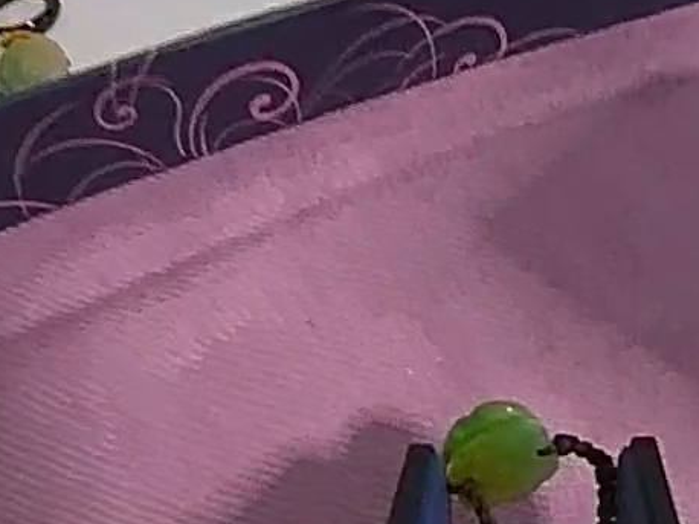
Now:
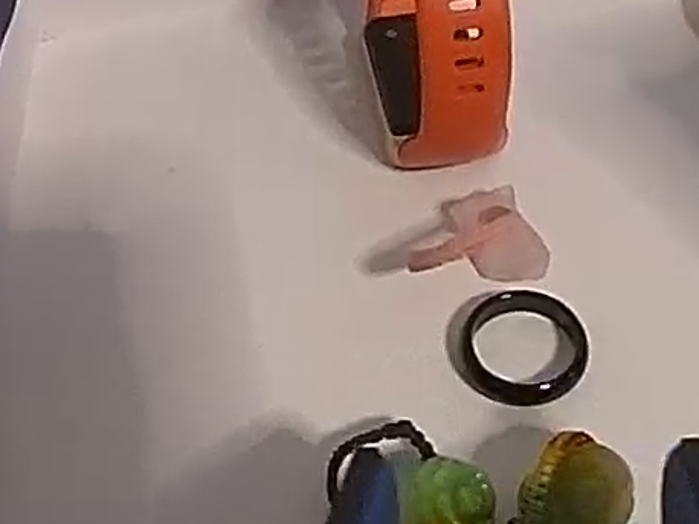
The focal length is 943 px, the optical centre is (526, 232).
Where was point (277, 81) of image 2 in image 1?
out of view
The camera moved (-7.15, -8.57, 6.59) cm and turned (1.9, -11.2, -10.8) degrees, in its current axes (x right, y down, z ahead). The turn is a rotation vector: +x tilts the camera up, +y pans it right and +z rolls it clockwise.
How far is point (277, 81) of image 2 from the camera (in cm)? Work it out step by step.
In image 1: out of view, so can't triangulate
Depth ~ 20.4 cm
